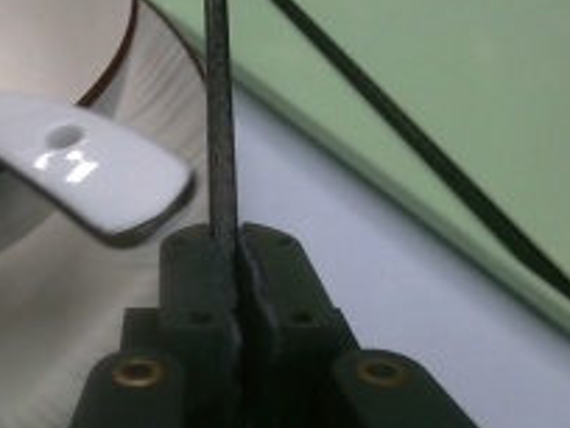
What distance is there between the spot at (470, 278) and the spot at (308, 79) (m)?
0.088m
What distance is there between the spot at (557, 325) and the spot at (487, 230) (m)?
0.035m
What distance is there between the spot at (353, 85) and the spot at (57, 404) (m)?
0.156m
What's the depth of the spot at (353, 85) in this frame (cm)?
23.3cm
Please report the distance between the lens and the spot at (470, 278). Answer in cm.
20.4cm
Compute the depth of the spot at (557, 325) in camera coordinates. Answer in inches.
8.0in
